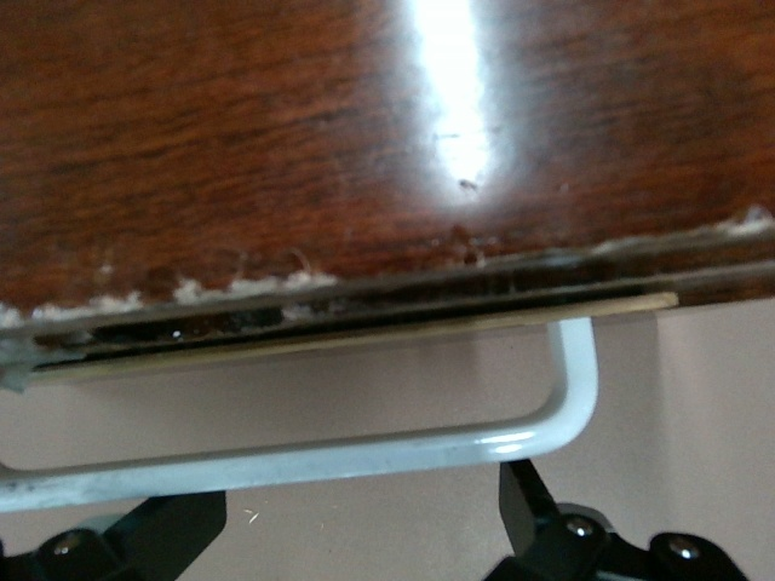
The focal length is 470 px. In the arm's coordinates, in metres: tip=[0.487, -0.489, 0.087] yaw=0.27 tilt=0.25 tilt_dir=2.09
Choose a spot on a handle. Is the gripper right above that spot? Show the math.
Handle: at (534, 435)
Where the gripper would land: (384, 433)
Gap right in the image: about 0.047 m
Gap up in the image: about 0.020 m
Image right, in the arm's axes = (cos(yaw), sin(yaw)) = (cos(0.27), sin(0.27)) = (0.964, 0.267)
Image up, in the arm's axes = (-sin(yaw), cos(yaw)) = (-0.267, 0.964)
Move = gap right * image right + gap up * image up = 0.047 * (0.964, 0.267) + 0.020 * (-0.267, 0.964) = (0.040, 0.032) m
New position = tip + move = (0.487, -0.489) + (0.040, 0.032) = (0.527, -0.457) m
Distance to move = sqrt(0.040^2 + 0.032^2) = 0.051 m
Lined up (within 0.02 m)? 0.051 >= 0.02, so no
